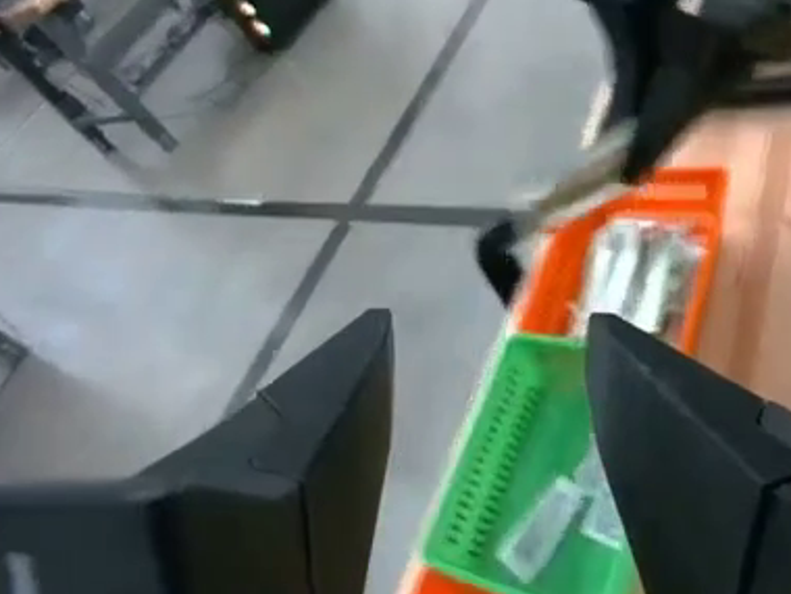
So is the green basket at x=525, y=444 left of the fingers, or right of them? -> right
What is the distance that the fingertips are from the orange basket at x=681, y=196, in mm? -> 403 mm
What's the along-axis gap between the gripper tips and the green basket at x=525, y=444, in mm? -> 274 mm
